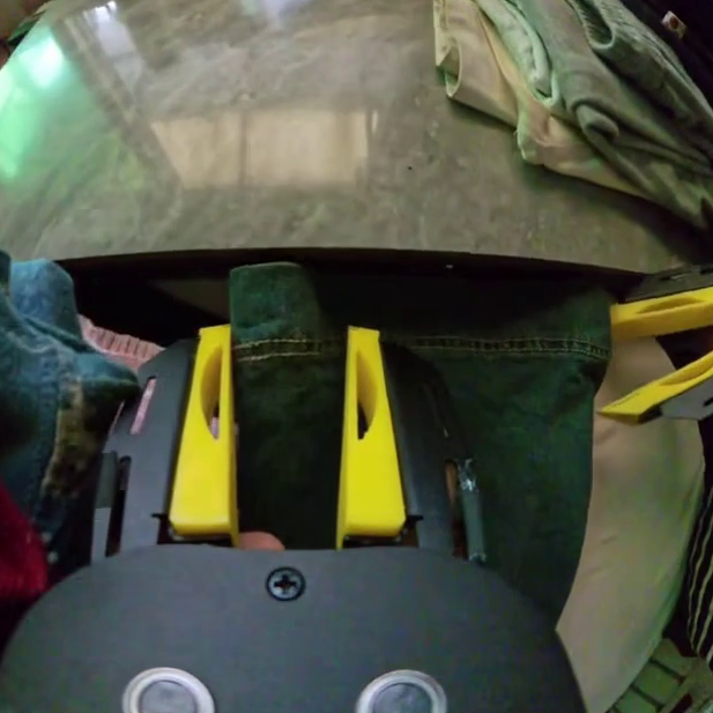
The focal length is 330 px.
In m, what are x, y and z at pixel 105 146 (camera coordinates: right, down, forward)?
(-0.162, -0.142, 0.143)

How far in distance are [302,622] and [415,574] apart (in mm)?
22

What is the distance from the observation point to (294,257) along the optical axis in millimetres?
161

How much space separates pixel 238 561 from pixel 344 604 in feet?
0.067

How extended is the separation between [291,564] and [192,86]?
270 mm

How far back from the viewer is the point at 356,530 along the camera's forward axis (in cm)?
6.8

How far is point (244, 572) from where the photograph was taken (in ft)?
0.158

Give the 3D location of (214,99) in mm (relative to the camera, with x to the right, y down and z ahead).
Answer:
(-86, -170, 157)

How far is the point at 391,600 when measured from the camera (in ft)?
0.161

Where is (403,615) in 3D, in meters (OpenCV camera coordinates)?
(0.011, 0.045, 0.047)

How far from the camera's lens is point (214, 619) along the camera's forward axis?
0.134 feet

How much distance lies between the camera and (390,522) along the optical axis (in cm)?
6.9

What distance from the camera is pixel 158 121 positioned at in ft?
0.492

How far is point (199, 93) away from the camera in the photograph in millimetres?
157

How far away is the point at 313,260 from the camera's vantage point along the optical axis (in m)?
0.169
